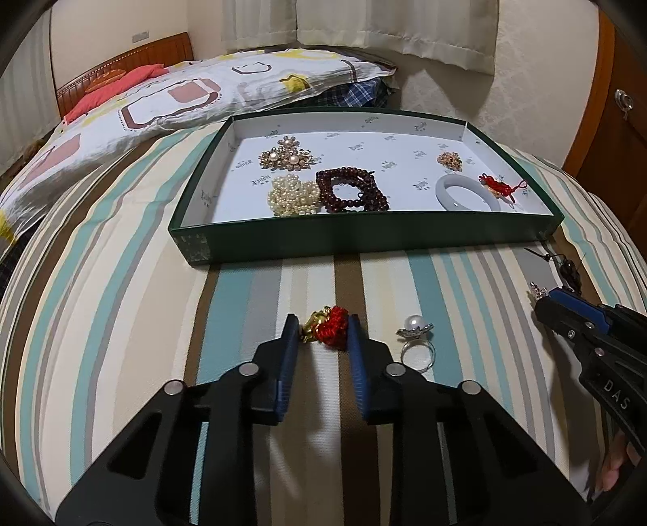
### The point at x=383, y=228 is it farther from camera than the point at x=529, y=196?
nope

### I want the depth gap: how far behind the point at x=324, y=225 is the point at x=302, y=144 (centimeters)? Reply in plain English.
The gap is 12.7 centimetres.

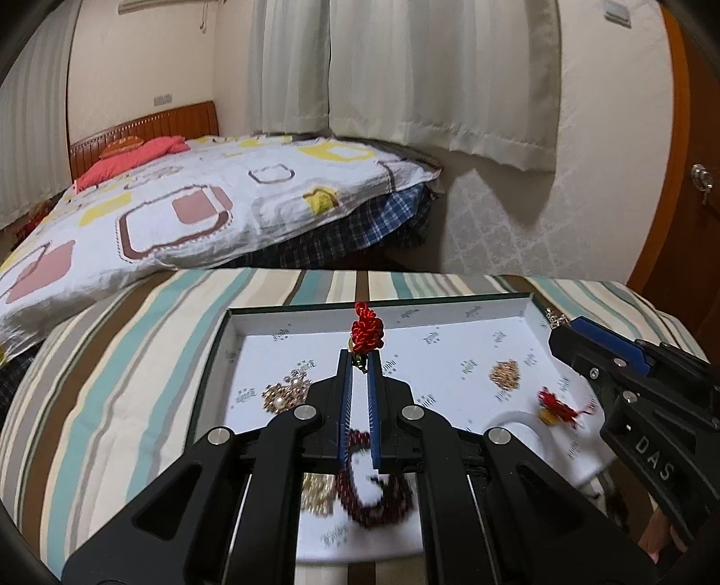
### The point at x=562, y=380 is it farther from camera than the point at x=506, y=307?
nope

### I want the depth gap: how far behind the point at x=469, y=107 is the point at x=254, y=93 (centimeters)? Reply in plain English.
The gap is 57.4 centimetres.

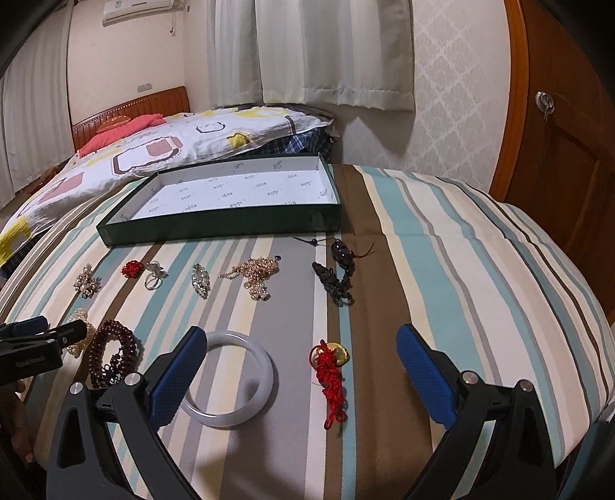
### The point at x=372, y=299 is it farther from camera than the point at x=359, y=125?
nope

### I want the depth gap: how far behind the point at x=336, y=448 is the point at x=357, y=149 (centimeters)? Reply in plain English.
The gap is 82.8 centimetres.

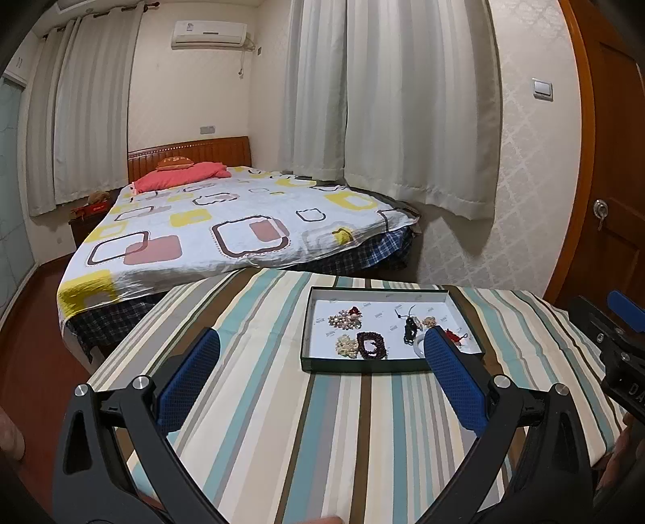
### The point at x=356, y=116 is it farther from camera than the point at x=238, y=66?
nope

### I want the depth gap: how far behind the point at x=394, y=387 is the point at x=256, y=294 (centimeters)? Reply in plain English.
The gap is 22.9 centimetres.

